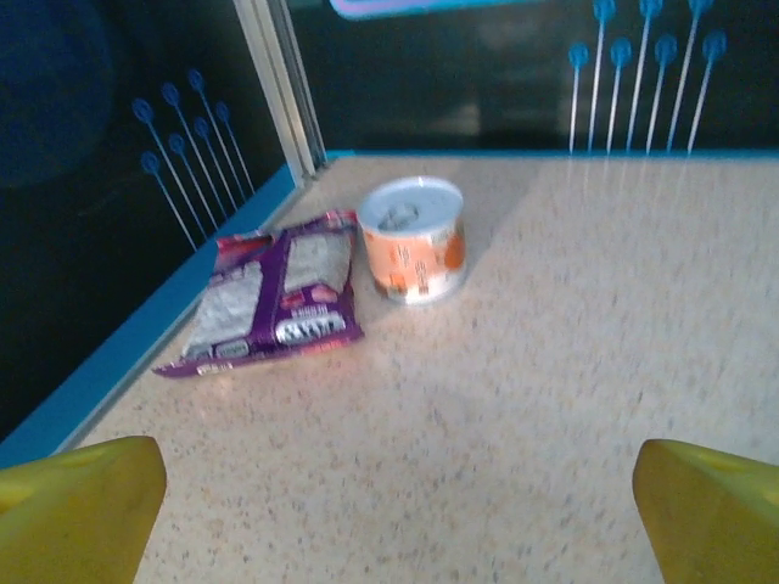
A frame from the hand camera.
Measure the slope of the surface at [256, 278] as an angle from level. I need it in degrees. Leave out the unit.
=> 8
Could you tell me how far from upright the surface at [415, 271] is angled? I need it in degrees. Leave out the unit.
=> 0
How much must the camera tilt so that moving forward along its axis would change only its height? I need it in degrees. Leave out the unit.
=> 50
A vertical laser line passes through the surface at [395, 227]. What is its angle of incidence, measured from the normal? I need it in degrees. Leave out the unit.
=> 1
